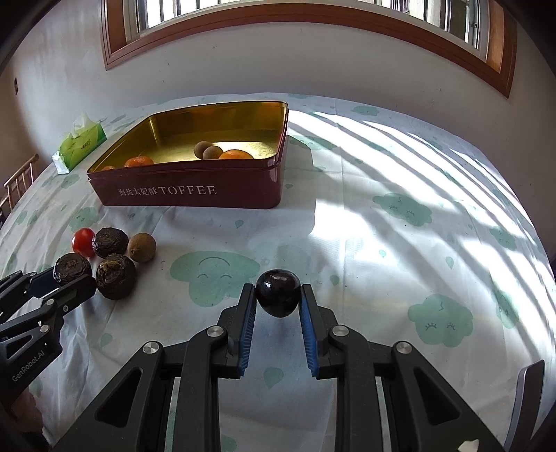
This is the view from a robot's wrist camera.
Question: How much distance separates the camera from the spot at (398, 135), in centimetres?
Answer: Estimated at 32 cm.

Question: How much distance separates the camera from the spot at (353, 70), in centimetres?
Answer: Estimated at 44 cm.

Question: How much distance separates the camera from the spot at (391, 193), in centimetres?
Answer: Estimated at 21 cm.

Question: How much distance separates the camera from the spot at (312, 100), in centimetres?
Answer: Estimated at 41 cm.

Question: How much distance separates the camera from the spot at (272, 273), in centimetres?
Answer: Estimated at 11 cm.

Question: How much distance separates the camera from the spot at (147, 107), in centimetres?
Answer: Estimated at 49 cm.

